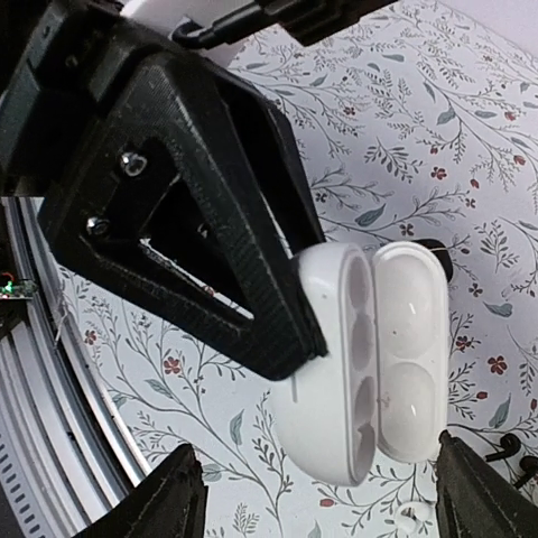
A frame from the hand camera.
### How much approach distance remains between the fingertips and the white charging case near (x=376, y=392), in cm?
1.1

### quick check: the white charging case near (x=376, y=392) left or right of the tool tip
right

